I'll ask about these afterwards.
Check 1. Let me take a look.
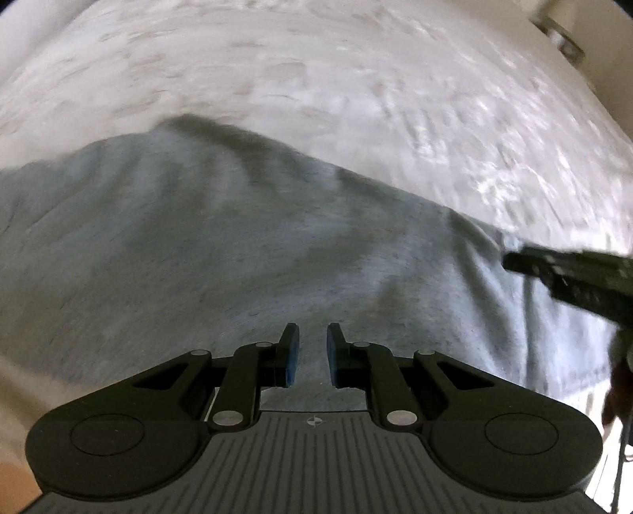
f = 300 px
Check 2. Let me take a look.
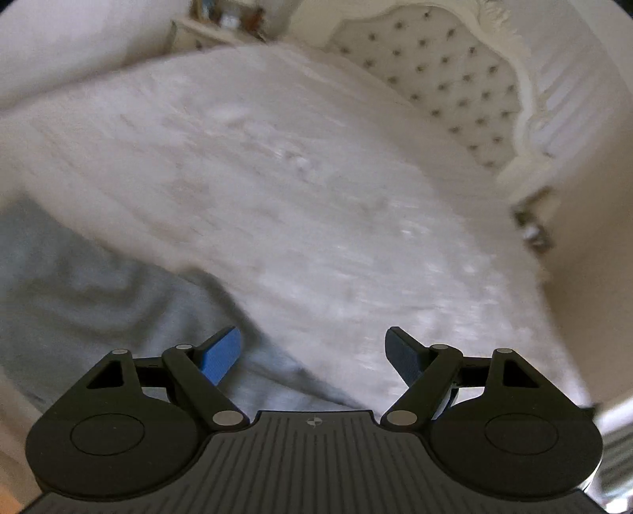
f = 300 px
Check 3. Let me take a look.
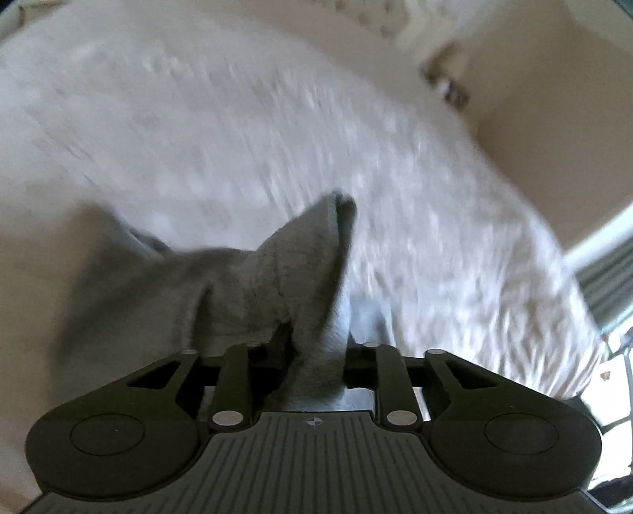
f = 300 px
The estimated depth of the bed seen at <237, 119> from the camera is 43.0 centimeters.
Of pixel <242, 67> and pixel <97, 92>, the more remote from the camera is pixel <242, 67>.
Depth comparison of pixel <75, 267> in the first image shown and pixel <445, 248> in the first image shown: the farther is pixel <445, 248> in the first image shown.
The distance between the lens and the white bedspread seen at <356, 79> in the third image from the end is 31.3 centimeters.
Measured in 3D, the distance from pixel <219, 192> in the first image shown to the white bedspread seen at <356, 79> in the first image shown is 23.1 centimeters.
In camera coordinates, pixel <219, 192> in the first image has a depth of 23.1 centimeters.
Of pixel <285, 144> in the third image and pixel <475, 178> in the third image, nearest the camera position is pixel <285, 144> in the third image.
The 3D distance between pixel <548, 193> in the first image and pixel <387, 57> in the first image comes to 30.5 centimeters.
